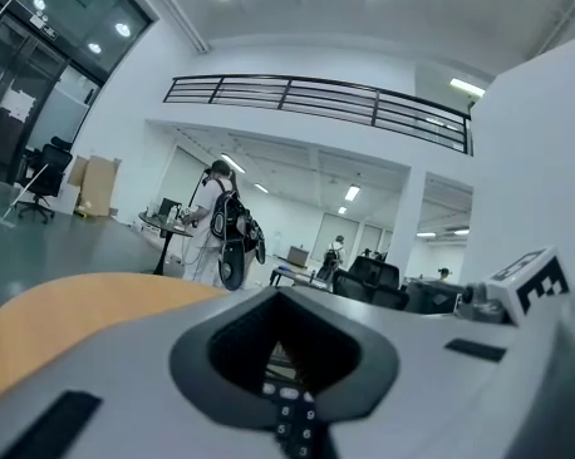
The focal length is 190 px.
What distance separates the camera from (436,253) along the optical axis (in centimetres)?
491.0

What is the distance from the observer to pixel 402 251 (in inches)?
84.63

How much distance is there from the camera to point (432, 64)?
2217 millimetres

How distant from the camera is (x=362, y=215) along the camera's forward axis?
5.39 m

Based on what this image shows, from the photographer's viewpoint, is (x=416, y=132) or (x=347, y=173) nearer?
(x=416, y=132)

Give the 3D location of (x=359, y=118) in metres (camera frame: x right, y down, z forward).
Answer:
(1.123, -1.648, 2.455)

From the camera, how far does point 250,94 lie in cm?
282.7

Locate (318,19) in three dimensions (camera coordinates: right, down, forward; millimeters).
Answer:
(625, -3796, 2158)

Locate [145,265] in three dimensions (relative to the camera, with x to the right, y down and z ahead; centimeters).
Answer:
(-189.8, 55.1, 221.3)

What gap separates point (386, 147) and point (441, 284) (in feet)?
5.76

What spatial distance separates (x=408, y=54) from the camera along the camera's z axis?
2.25 metres

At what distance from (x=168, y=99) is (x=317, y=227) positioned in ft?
16.80

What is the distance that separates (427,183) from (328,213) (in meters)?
3.08

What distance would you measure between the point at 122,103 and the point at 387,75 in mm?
5101

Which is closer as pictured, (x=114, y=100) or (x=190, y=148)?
(x=114, y=100)

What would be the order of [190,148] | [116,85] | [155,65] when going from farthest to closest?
[190,148], [155,65], [116,85]

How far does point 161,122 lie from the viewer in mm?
3078

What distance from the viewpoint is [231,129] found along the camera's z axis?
2695 mm

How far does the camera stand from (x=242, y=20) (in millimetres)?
2390

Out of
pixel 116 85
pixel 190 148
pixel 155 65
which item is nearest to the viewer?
pixel 116 85

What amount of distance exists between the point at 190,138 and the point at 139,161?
1.48 metres

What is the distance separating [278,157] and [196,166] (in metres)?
2.65

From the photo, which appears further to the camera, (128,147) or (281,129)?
(128,147)
